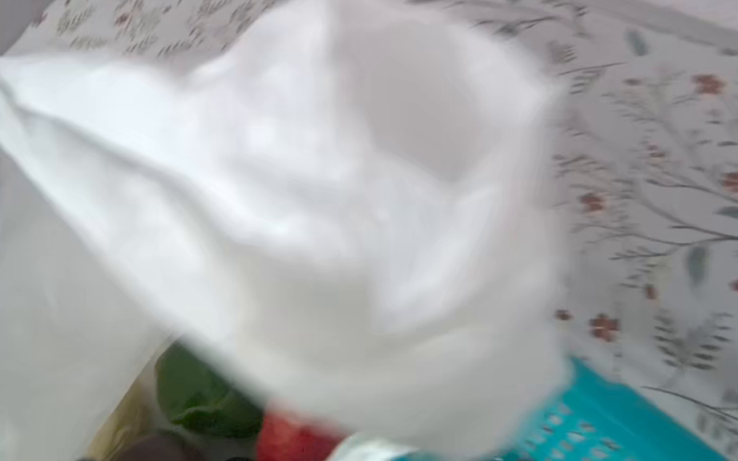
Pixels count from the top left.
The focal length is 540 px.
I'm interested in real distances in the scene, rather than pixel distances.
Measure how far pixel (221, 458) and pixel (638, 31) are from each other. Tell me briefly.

42.5 centimetres

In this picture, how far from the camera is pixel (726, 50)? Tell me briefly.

I'd estimate 42.9 centimetres.

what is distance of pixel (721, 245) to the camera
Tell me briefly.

37.1 centimetres or so.

